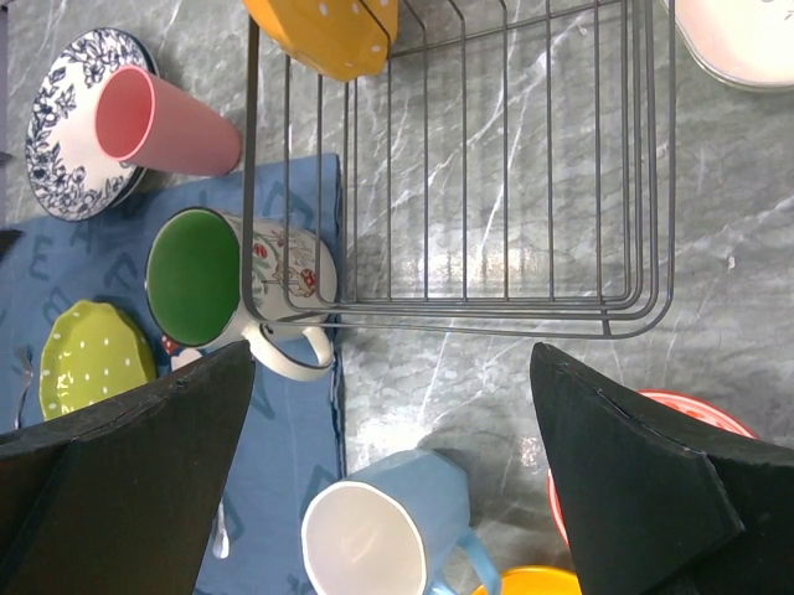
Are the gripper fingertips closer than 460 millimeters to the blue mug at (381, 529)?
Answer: Yep.
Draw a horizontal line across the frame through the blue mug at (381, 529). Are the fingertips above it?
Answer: Yep.
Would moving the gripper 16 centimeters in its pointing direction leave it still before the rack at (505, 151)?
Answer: Yep.
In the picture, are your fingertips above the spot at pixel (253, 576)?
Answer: Yep.
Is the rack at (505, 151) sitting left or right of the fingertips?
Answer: right
